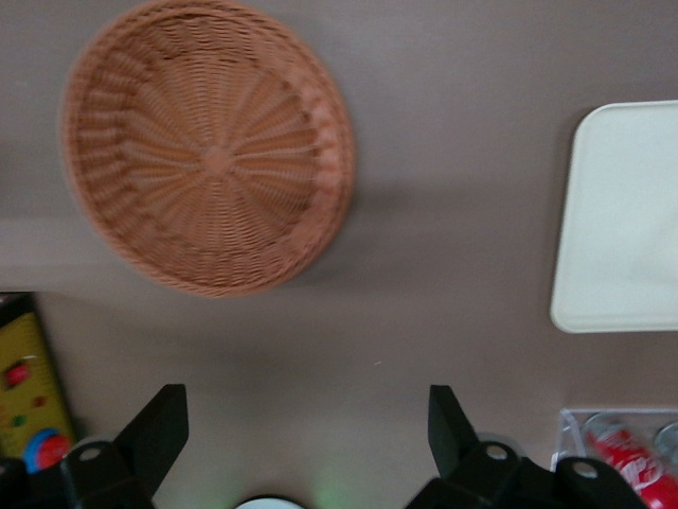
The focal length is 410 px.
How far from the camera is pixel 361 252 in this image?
1.628 ft

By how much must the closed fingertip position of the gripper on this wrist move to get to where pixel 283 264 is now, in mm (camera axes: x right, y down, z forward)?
(-53, -47, 293)

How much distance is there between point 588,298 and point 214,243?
457 mm

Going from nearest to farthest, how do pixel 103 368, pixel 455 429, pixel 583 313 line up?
pixel 455 429, pixel 583 313, pixel 103 368

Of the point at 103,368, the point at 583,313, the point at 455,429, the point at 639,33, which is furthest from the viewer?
the point at 103,368

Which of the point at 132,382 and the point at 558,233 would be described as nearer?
the point at 558,233

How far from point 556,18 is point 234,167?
0.363m

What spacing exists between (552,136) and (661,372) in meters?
0.351

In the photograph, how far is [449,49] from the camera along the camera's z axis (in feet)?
1.366

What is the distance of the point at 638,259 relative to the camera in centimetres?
47.9

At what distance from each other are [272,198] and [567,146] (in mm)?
329

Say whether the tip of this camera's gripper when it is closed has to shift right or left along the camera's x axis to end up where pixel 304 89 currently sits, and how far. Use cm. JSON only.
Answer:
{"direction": "left", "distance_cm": 2.5}

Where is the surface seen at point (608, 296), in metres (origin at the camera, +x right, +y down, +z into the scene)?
(0.324, 0.044, 0.496)

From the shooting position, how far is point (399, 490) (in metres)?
0.625

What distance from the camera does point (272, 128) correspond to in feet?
1.450

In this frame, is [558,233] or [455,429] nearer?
[455,429]

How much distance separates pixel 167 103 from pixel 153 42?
6.0 centimetres

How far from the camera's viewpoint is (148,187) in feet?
1.535

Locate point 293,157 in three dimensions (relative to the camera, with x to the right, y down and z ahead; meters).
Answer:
(-0.053, -0.112, 0.451)

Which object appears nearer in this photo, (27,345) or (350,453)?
(27,345)

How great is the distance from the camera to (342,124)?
0.396 meters

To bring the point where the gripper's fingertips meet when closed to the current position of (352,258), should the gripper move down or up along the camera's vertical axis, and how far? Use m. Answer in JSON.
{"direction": "up", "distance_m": 0.055}

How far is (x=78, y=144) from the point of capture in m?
0.415

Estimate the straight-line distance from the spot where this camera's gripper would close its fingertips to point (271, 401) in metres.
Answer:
0.449

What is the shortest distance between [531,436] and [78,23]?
0.748 m

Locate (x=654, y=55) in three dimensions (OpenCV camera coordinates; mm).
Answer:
(312, -204, 410)

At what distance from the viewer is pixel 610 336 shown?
1.701ft
